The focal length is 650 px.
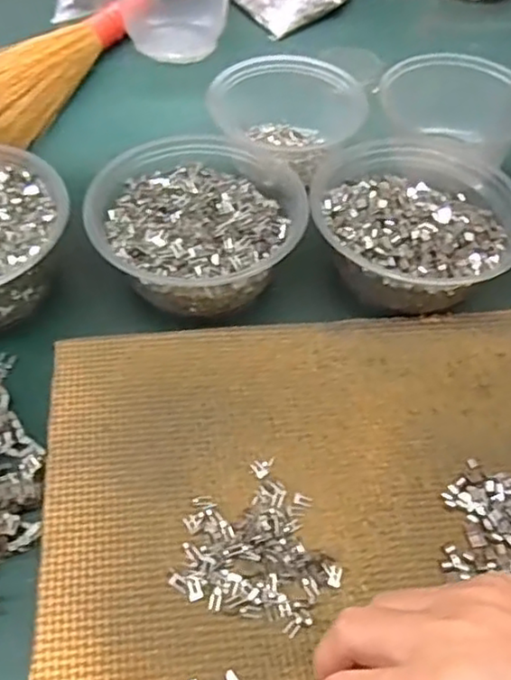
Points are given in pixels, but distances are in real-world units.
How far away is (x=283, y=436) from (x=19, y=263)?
0.183m

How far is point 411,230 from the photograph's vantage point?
40.8 cm

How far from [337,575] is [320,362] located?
0.135 metres

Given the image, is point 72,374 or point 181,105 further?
point 181,105

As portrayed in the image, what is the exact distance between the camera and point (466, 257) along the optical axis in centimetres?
40.8

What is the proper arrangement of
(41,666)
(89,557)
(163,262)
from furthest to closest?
(163,262), (89,557), (41,666)

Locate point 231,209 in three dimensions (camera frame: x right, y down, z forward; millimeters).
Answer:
(-15, -83, 424)

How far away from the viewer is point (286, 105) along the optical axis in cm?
53.8

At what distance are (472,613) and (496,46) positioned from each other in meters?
0.582

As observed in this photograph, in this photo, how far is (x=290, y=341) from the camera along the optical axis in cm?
41.5

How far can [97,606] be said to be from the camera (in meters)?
0.309

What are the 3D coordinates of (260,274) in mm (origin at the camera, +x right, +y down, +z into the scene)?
(3, -41, 410)

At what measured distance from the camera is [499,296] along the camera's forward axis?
0.441 m

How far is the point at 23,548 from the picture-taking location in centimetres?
33.2

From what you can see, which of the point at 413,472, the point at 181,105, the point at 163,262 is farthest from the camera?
the point at 181,105

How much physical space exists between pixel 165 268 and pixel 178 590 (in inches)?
7.37

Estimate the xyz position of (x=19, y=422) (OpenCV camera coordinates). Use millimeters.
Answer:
(-135, 47, 372)

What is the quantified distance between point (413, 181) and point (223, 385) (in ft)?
0.698

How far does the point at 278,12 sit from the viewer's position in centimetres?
65.0

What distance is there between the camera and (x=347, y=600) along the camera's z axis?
0.314 m

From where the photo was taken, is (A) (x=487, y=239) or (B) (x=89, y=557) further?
(A) (x=487, y=239)

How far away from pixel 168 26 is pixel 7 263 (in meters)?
0.339

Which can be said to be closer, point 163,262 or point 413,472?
point 413,472
